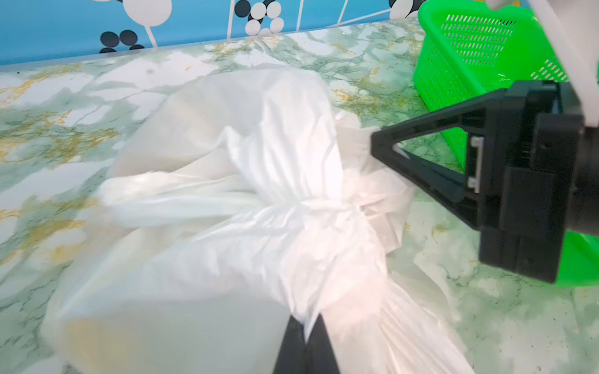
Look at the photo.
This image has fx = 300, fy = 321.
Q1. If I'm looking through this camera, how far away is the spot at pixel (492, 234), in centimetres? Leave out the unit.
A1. 13.7

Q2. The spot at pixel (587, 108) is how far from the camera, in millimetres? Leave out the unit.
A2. 114

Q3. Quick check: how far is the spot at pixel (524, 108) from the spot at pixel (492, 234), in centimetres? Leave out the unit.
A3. 5.2

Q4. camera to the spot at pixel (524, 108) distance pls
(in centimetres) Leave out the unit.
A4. 12.1

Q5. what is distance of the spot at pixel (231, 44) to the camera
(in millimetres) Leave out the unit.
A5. 407

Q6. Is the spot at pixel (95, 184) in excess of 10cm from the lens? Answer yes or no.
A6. Yes.

